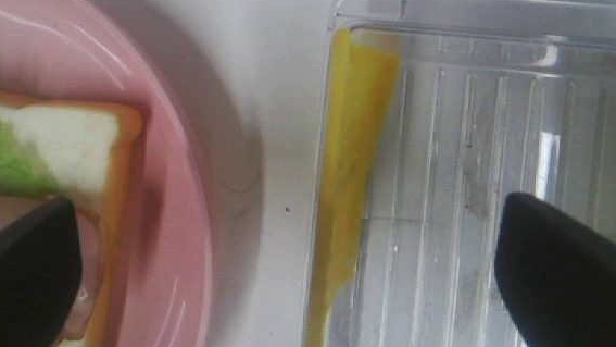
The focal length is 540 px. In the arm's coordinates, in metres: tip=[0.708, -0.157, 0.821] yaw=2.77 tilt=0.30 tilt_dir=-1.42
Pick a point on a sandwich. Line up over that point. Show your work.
Sandwich: at (14, 151)
Where the gripper would land: (313, 154)
Offset right in the image: about -0.101 m
Offset up in the image: about 0.004 m
Image right, in the arm's axes = (cos(yaw), sin(yaw)) = (cos(2.77), sin(2.77)) = (-0.932, 0.363)
Image up, in the arm's axes = (-sin(yaw), cos(yaw)) = (-0.363, -0.932)
Move = offset right * image right + offset up * image up = -0.101 * (-0.932, 0.363) + 0.004 * (-0.363, -0.932) = (0.093, -0.040) m
New position = tip + move = (0.708, -0.157) + (0.093, -0.040) = (0.801, -0.197) m
Length of the move = sqrt(0.093^2 + (-0.040)^2) = 0.101 m
Lined up to begin with (within 0.02 m)? 0.101 >= 0.02, so no
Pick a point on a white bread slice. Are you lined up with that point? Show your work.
White bread slice: at (84, 140)
Where the gripper would land: (313, 154)
Offset right in the image: about -0.078 m
Offset up in the image: about 0.007 m
Image right, in the arm's axes = (cos(yaw), sin(yaw)) = (cos(2.77), sin(2.77)) = (-0.932, 0.363)
Image up, in the arm's axes = (-sin(yaw), cos(yaw)) = (-0.363, -0.932)
Move = offset right * image right + offset up * image up = -0.078 * (-0.932, 0.363) + 0.007 * (-0.363, -0.932) = (0.070, -0.035) m
New position = tip + move = (0.708, -0.157) + (0.070, -0.035) = (0.778, -0.192) m
Length of the move = sqrt(0.070^2 + (-0.035)^2) = 0.078 m
Lined up (within 0.02 m)? 0.078 >= 0.02, so no
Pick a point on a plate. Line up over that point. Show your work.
Plate: at (19, 33)
Where the gripper would land: (313, 154)
Offset right in the image: about -0.113 m
Offset up in the image: about 0.044 m
Image right, in the arm's axes = (cos(yaw), sin(yaw)) = (cos(2.77), sin(2.77)) = (-0.932, 0.363)
Image up, in the arm's axes = (-sin(yaw), cos(yaw)) = (-0.363, -0.932)
Move = offset right * image right + offset up * image up = -0.113 * (-0.932, 0.363) + 0.044 * (-0.363, -0.932) = (0.089, -0.082) m
New position = tip + move = (0.708, -0.157) + (0.089, -0.082) = (0.797, -0.239) m
Length of the move = sqrt(0.089^2 + (-0.082)^2) = 0.121 m
Lined up to begin with (within 0.02 m)? 0.121 >= 0.02, so no
